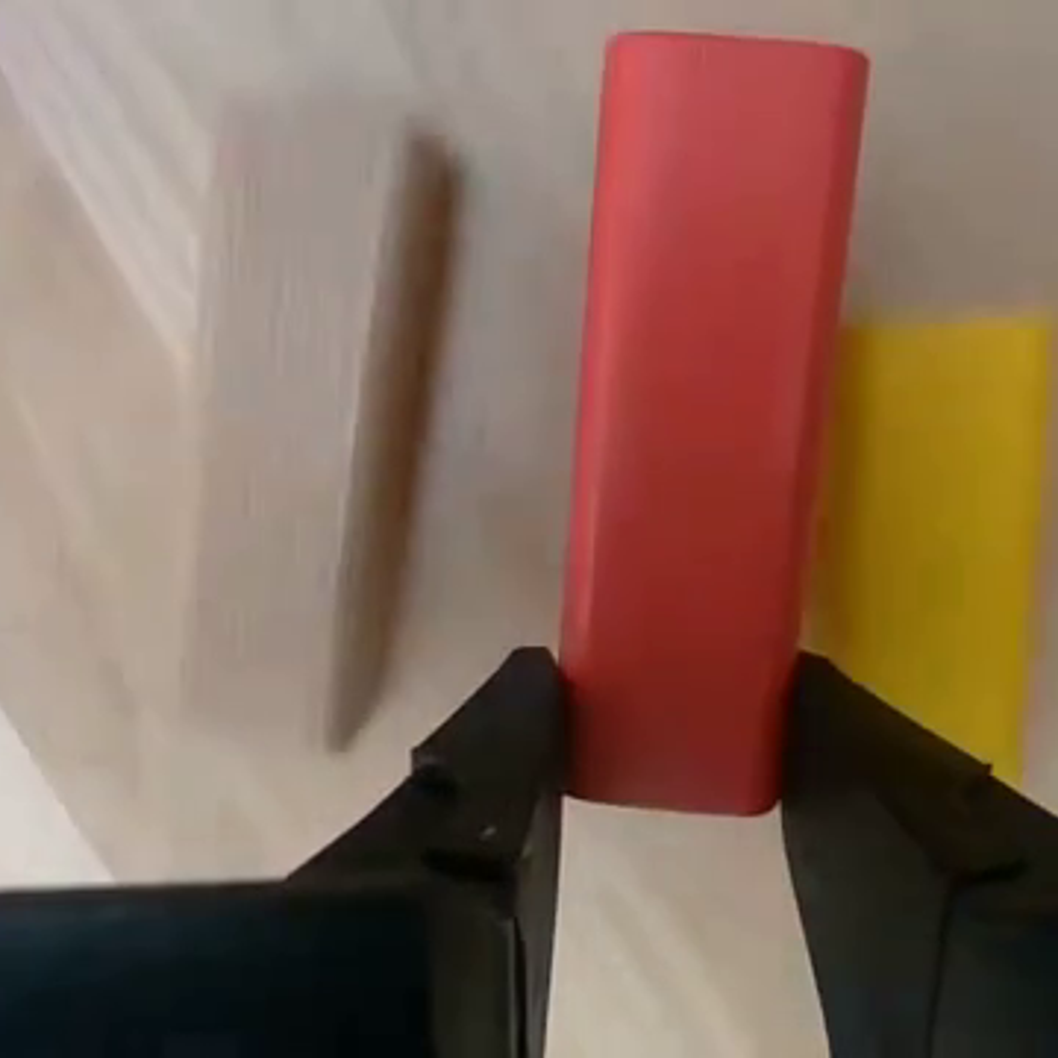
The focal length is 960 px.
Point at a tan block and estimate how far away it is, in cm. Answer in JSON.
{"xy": [289, 442], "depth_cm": 13.2}
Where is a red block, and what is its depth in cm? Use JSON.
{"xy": [715, 383], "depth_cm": 8.9}
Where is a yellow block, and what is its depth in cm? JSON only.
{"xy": [933, 504], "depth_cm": 10.8}
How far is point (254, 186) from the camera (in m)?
0.127
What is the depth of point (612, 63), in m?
0.086
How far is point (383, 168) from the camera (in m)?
0.126
